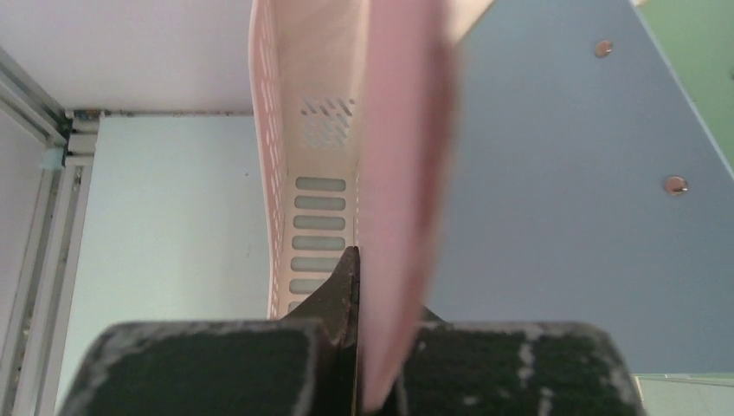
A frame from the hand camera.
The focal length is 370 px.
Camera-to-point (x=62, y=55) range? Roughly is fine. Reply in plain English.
Point (x=62, y=55) appears at a camera distance of 14 inches.
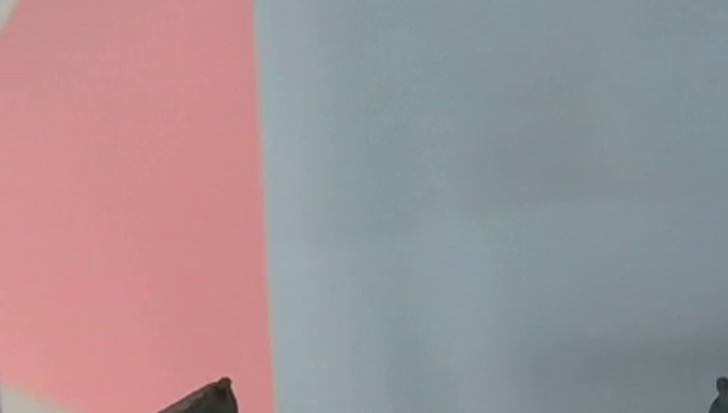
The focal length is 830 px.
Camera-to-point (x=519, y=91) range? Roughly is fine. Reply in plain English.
Point (x=519, y=91) appears at a camera distance of 12 inches.
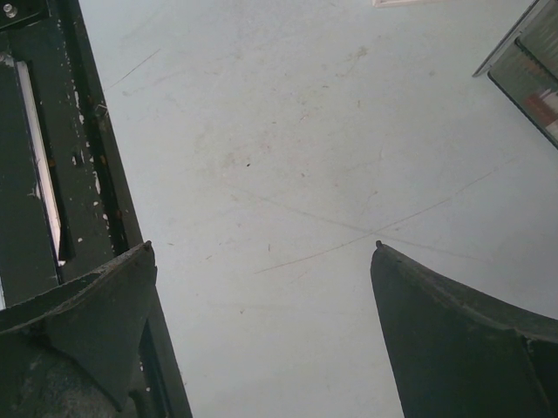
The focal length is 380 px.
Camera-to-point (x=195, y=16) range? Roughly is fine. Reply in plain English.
Point (x=195, y=16) appears at a camera distance of 16 inches.
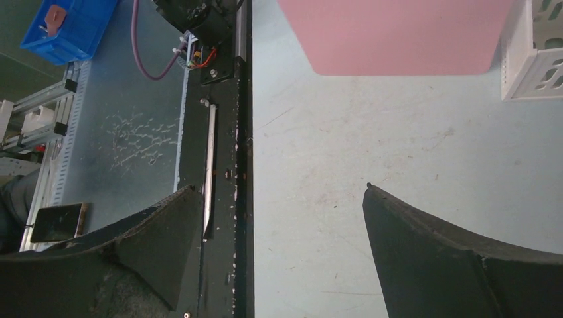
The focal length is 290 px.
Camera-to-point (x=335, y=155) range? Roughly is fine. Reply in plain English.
Point (x=335, y=155) appears at a camera distance of 15 inches.
